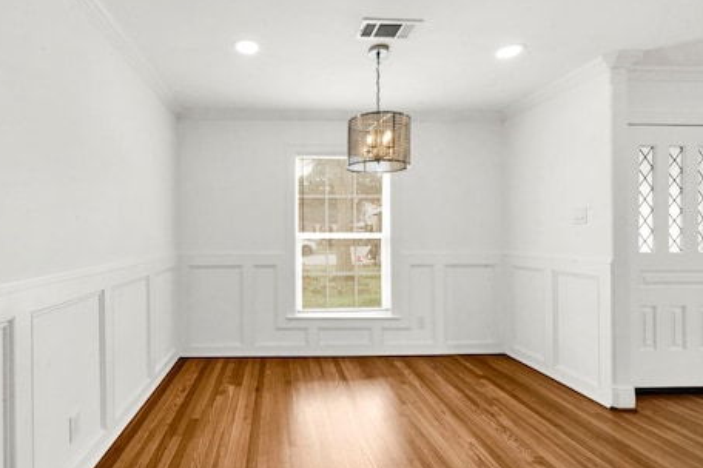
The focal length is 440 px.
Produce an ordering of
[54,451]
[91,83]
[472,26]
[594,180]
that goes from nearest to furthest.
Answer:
[54,451] < [91,83] < [472,26] < [594,180]

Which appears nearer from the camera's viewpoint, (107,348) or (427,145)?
(107,348)

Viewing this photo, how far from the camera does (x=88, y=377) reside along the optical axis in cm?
208

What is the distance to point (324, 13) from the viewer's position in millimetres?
2354

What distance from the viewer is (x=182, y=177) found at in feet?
13.5

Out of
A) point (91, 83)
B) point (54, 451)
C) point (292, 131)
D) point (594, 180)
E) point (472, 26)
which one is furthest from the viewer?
point (292, 131)

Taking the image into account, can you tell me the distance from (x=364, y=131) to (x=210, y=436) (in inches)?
81.4

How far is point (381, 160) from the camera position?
2.70 meters

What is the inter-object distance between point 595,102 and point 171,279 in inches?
146

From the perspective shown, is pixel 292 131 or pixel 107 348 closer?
pixel 107 348

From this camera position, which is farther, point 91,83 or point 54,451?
point 91,83

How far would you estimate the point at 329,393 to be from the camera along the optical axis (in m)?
3.28

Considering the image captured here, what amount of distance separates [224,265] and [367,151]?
213 cm

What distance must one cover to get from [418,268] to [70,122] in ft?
11.1

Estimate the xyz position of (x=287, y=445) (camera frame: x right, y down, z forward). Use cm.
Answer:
(-37, 120, 242)

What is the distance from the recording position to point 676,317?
11.9ft

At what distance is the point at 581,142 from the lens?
142 inches

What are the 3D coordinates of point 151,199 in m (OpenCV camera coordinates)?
(-1.55, -0.27, 3.20)

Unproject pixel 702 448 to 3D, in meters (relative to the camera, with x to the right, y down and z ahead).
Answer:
(1.92, 1.20, 2.69)

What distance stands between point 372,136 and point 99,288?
5.94ft

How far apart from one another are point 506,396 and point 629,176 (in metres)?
1.81

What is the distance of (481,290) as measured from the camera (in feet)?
15.2

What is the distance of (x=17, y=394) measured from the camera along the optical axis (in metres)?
1.45
